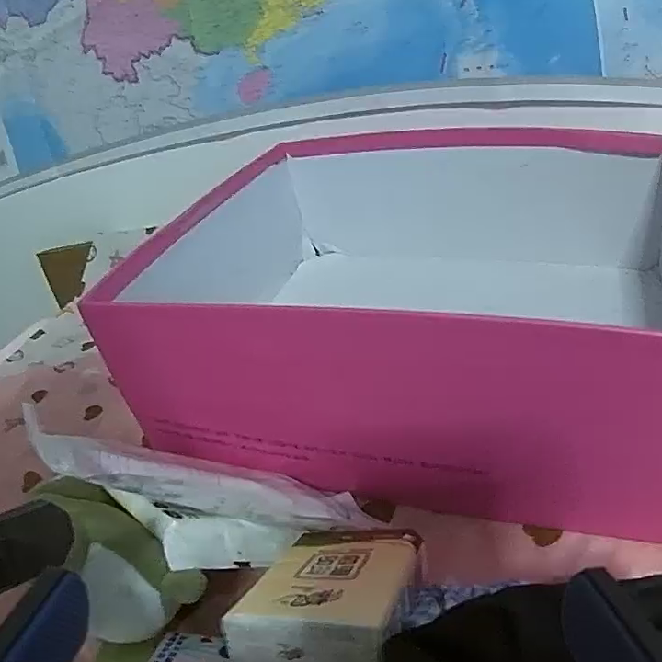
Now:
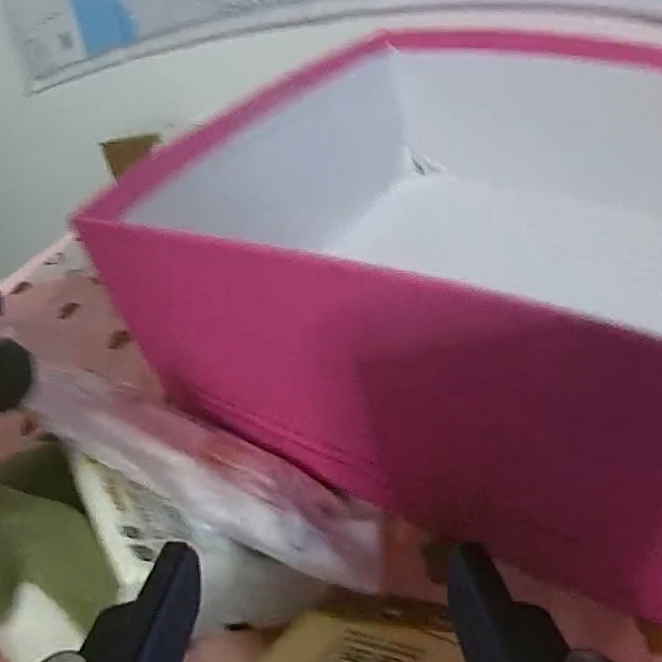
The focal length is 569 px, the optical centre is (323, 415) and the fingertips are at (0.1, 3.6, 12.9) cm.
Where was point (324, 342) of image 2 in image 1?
[276, 363]
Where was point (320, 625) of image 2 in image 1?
[299, 551]
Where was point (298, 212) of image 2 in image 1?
[233, 291]
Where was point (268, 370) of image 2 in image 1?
[236, 394]
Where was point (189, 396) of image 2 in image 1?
[168, 433]
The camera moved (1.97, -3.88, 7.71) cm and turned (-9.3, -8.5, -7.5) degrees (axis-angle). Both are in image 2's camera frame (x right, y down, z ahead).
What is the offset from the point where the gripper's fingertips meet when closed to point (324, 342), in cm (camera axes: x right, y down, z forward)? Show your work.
Match in image 1: (276, 363)
Lens distortion: small
Without the rotation = (276, 363) rotated by (9.3, 8.5, 7.5) degrees = (374, 267)
Disparity in y = 267 − 342 = -75 px
Pixels from centre = 267 − 415 = -148 px
Depth = (focal length × move down − pixels from centre × move ahead) ÷ disparity = (569 × (-3.88) − (-148) × 7.71) ÷ (-75) = (-2207.72 − (-1141.08)) ÷ (-75) = -1066.64 ÷ (-75) = 14.2 cm
Right of the camera = (x − centre x) × depth ÷ focal length = (324 − 323) × 14.2 ÷ 569 = 0.0 cm
Down from the camera = (y − centre y) × depth ÷ focal length = (342 − 415) × 14.2 ÷ 569 = -1.8 cm
From the fingertips = (right, down, depth) − fingertips = (0.0, -1.8, 14.2) − (0.1, 3.6, 12.9) = (-0.1, -5.4, 1.3) cm
Between the fingers? no
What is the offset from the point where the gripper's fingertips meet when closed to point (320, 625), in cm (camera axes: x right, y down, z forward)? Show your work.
Match in image 1: (299, 551)
Lens distortion: small
Without the rotation = (299, 551) rotated by (9.3, 8.5, 7.5) degrees = (372, 458)
Disparity in y = 458 − 625 = -167 px
Pixels from centre = 458 − 415 = 43 px
Depth = (focal length × move down − pixels from centre × move ahead) ÷ disparity = (569 × (-3.88) − 43 × 7.71) ÷ (-167) = (-2207.72 − 331.53) ÷ (-167) = -2539.25 ÷ (-167) = 15.2 cm
Right of the camera ≈ -0.1 cm
Down from the camera ≈ 5.9 cm
From the fingertips = (right, down, depth) − fingertips = (-0.1, 5.9, 15.2) − (0.1, 3.6, 12.9) = (-0.2, 2.3, 2.3) cm
Between the fingers? no
